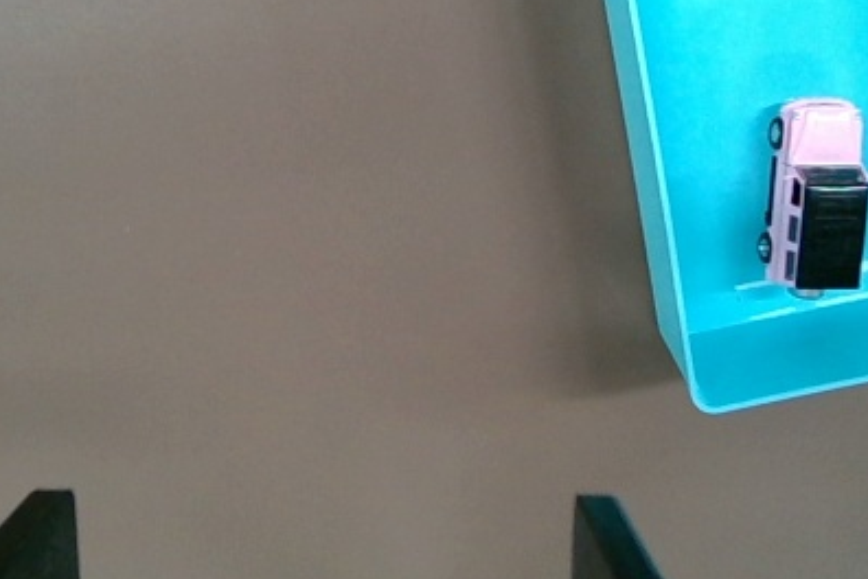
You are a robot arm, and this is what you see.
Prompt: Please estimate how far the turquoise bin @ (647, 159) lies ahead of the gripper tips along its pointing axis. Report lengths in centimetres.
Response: Estimated 36.8 cm.

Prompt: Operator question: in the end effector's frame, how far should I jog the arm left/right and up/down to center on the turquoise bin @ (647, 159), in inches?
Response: Move the gripper 6.9 in right and 1.8 in up.

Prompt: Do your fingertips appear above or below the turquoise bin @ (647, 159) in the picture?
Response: In the picture, the fingertips are below the turquoise bin @ (647, 159).

